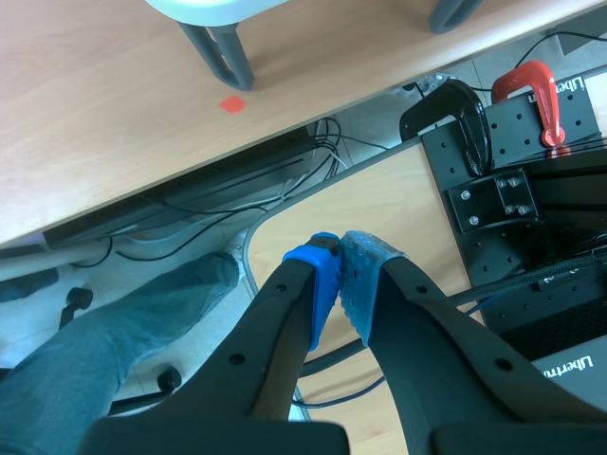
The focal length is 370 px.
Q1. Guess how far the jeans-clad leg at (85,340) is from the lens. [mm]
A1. approx. 661 mm

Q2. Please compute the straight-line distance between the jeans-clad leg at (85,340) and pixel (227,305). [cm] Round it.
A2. approx. 54 cm

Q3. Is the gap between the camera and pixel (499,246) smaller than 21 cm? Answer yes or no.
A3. no

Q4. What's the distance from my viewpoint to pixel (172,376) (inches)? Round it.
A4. approx. 46 in

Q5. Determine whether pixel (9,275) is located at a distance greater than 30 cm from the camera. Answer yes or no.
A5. yes

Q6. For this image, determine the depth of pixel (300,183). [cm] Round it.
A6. approx. 106 cm

